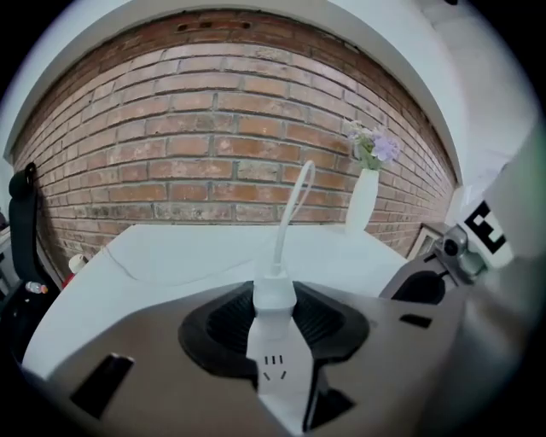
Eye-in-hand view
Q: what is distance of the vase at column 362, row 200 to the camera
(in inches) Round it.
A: 13 inches
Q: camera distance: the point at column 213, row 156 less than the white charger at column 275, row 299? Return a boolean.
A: false
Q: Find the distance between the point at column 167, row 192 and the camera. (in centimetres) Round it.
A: 30 centimetres
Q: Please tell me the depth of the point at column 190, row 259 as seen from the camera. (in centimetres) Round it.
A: 22 centimetres
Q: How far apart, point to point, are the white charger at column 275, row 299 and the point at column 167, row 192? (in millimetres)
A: 385 millimetres
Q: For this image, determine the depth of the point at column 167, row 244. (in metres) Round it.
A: 0.25 metres
